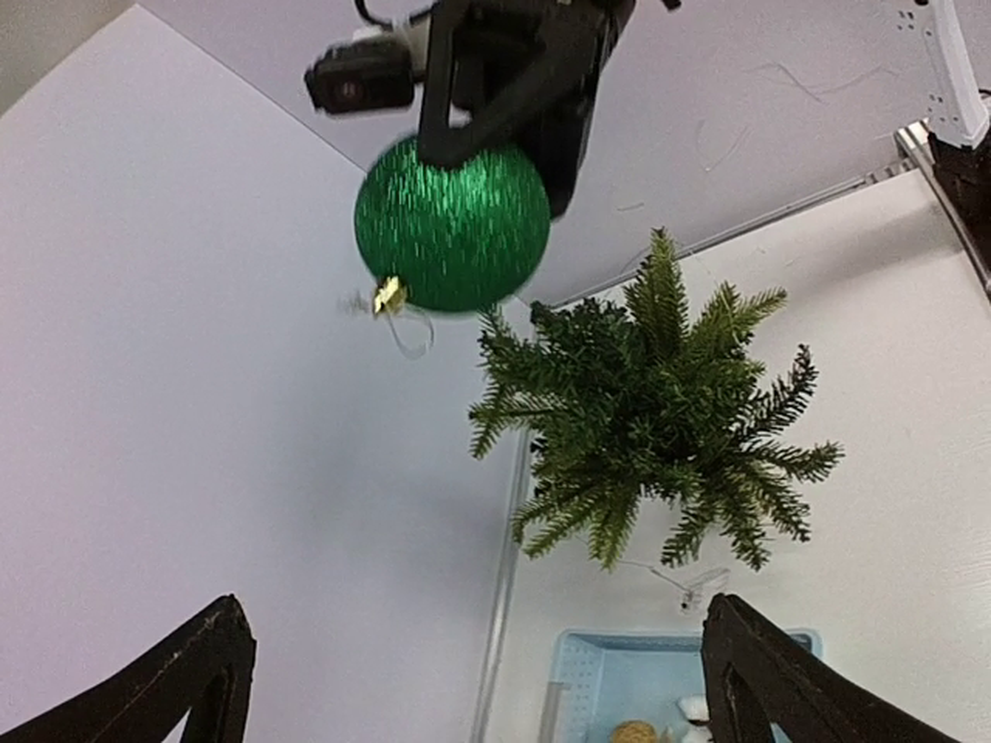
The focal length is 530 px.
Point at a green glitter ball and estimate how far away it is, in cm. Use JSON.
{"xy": [462, 232], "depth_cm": 16.7}
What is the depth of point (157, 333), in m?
0.522
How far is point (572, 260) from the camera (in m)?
0.924
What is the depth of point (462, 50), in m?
0.187
